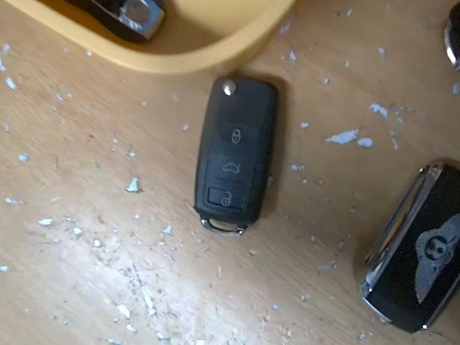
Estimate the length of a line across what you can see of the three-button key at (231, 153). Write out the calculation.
True size: about 3.4 cm
Edge pixels: (200, 148), (272, 161)
Apparent size = sqrt((272 - 200)^2 + (161 - 148)^2) = 73 px
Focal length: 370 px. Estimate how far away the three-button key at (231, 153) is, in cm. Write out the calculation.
Depth = focal length * true size / apparent size = 370 * 3.4 / 73 = 17.2 cm
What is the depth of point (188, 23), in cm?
19.1
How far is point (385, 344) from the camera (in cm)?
17.2
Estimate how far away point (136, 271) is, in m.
0.194
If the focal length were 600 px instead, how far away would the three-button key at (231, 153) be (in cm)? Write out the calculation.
Depth = focal length * true size / apparent size = 600 * 3.4 / 73 = 27.9 cm
